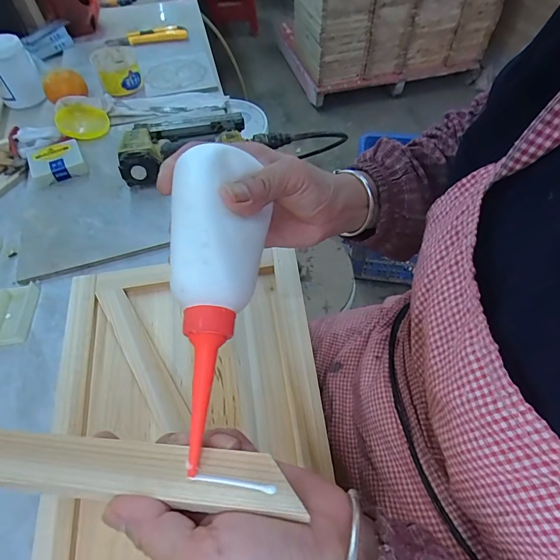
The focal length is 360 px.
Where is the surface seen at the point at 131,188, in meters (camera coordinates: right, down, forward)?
(-0.211, -0.129, 0.511)

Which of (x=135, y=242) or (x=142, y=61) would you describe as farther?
(x=142, y=61)

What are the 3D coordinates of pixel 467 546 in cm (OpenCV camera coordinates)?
(12.6, 18.0, 24.4)

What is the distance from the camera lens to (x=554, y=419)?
5.68 inches

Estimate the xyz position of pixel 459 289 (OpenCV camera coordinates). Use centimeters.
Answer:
(10.3, 0.5, 20.8)

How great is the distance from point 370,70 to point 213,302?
1986 mm

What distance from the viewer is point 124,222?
19.25 inches

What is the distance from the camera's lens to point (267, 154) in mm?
252

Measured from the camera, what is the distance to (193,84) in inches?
26.75

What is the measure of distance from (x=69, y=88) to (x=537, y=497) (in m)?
0.78

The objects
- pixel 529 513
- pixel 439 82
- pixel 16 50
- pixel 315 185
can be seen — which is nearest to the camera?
pixel 529 513

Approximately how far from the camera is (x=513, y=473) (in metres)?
0.16

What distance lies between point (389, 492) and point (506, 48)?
2345 mm

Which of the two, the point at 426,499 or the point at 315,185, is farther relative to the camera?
the point at 426,499

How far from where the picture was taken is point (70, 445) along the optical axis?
19.4 centimetres

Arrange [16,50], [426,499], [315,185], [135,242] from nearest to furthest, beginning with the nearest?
[315,185] < [426,499] < [135,242] < [16,50]

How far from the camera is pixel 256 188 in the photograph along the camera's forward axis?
0.705 ft

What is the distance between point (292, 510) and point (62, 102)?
70.2cm

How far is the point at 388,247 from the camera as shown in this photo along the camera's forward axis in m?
0.33

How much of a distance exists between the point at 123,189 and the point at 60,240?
4.52 inches

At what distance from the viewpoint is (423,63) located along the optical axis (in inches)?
71.98

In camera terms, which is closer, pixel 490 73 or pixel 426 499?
pixel 426 499

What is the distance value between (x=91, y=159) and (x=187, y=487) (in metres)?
0.54
